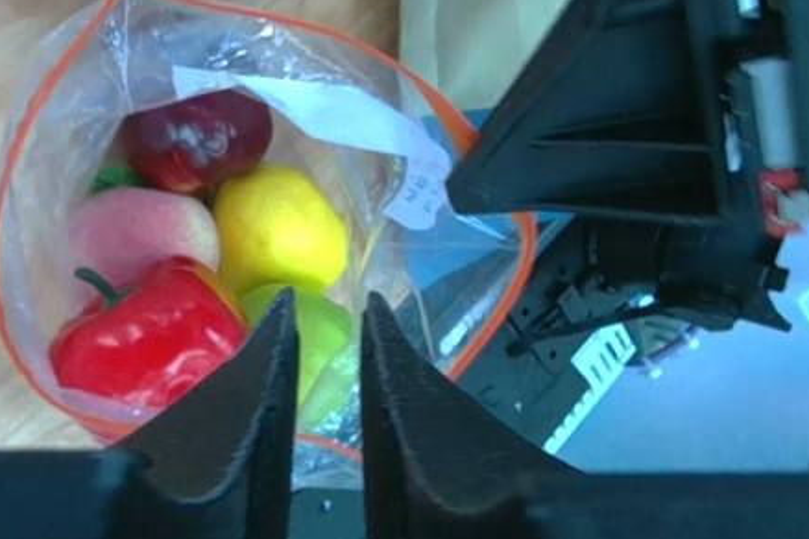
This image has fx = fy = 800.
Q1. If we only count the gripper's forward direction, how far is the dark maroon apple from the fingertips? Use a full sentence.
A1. The approach depth from the fingertips to the dark maroon apple is about 15.3 cm.

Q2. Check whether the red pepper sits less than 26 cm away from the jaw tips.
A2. Yes.

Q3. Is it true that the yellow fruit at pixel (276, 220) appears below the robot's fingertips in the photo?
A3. No.

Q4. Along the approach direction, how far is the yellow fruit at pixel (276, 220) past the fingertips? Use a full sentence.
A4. The along-axis distance from the fingertips to the yellow fruit at pixel (276, 220) works out to 14.3 cm.

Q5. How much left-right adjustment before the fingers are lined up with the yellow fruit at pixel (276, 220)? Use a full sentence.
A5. Laterally, the yellow fruit at pixel (276, 220) lies away from the gripper tips by 2.7 cm to the left.

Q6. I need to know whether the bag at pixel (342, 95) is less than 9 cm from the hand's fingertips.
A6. No.

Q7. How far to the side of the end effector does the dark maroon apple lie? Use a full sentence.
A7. Centering the tool tip on the dark maroon apple calls for a sideways translation of 5.7 cm to the left.

